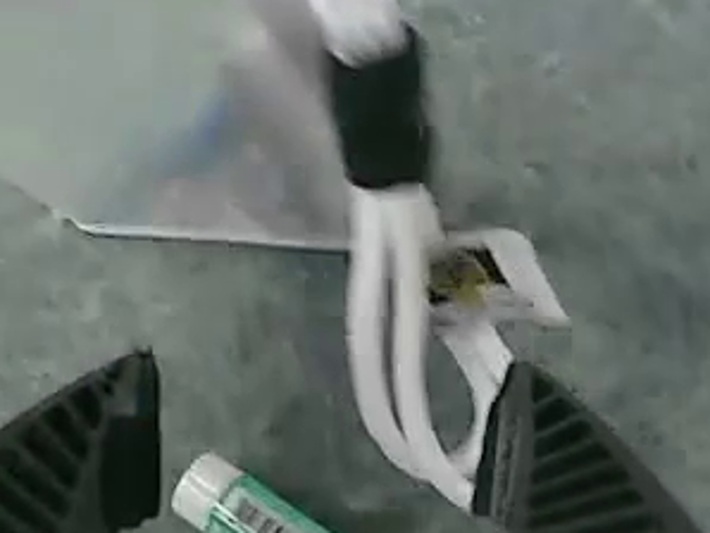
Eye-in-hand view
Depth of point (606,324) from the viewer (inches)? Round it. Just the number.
13
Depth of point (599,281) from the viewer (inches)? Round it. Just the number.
13
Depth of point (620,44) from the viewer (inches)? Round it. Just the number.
15
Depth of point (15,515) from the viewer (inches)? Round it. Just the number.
4
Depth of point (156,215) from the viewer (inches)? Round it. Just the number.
13
